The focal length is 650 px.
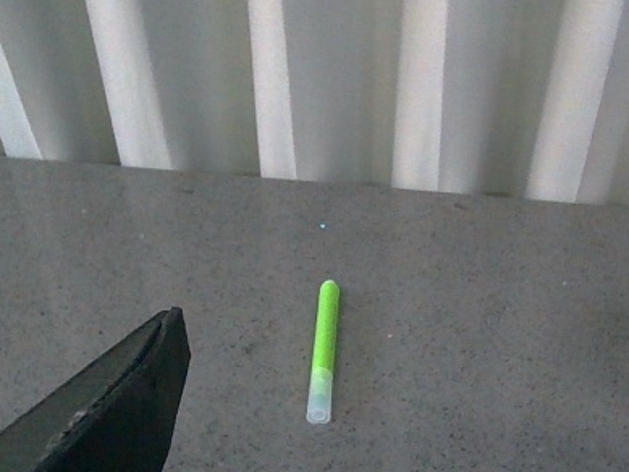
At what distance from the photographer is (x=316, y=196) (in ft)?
2.219

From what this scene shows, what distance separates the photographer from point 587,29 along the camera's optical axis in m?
0.545

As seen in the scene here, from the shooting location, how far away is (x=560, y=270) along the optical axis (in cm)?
56.2

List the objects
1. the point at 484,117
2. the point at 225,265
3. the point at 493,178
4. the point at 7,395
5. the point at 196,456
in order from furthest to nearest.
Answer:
1. the point at 493,178
2. the point at 484,117
3. the point at 225,265
4. the point at 7,395
5. the point at 196,456

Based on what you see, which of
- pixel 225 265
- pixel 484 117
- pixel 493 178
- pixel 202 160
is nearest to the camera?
pixel 225 265

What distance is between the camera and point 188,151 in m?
0.724

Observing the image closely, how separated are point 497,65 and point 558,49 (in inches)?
2.31

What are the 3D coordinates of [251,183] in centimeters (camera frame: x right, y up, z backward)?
(-6.6, 5.7, -70.0)

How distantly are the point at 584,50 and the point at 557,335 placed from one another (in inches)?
10.25

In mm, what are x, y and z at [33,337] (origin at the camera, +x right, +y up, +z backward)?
(-209, -75, -510)

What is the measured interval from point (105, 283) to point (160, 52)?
0.780 ft

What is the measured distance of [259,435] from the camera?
0.427m

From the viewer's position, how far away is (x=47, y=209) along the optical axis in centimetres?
66.1

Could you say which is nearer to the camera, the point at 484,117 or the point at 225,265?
the point at 225,265

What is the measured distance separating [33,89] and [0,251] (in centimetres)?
18.9

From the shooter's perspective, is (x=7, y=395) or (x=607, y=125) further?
(x=607, y=125)

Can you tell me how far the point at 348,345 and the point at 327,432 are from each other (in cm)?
8.1

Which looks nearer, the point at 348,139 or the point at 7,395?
the point at 7,395

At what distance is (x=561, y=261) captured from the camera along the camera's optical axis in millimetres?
576

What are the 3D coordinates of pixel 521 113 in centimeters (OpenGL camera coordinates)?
(21.2, 12.5, -63.8)

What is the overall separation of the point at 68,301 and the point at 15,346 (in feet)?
0.183

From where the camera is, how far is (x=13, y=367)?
48.5 centimetres

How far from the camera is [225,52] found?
0.669 metres
